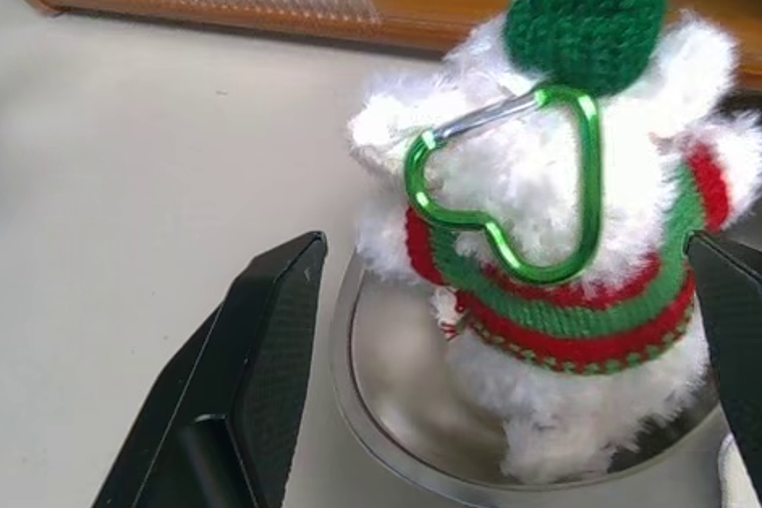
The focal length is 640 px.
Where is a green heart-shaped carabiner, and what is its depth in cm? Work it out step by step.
Location: (549, 96)
Edges: (405, 185), (601, 185)
Size in pixels = 601 − 405 = 196 px
True size ≈ 3.9 cm
Depth = focal length × true size ÷ size in pixels = 640 × 3.9 ÷ 196 = 12.7 cm
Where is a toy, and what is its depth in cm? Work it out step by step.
Location: (596, 355)
Edges: (422, 284), (733, 79)
Size in pixels = √((733 − 422)² + (284 − 79)²) = 372 px
True size ≈ 8.7 cm
Depth = focal length × true size ÷ size in pixels = 640 × 8.7 ÷ 372 = 15.0 cm
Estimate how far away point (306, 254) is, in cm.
10.1
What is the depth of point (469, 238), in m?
0.140
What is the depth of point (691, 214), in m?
0.144
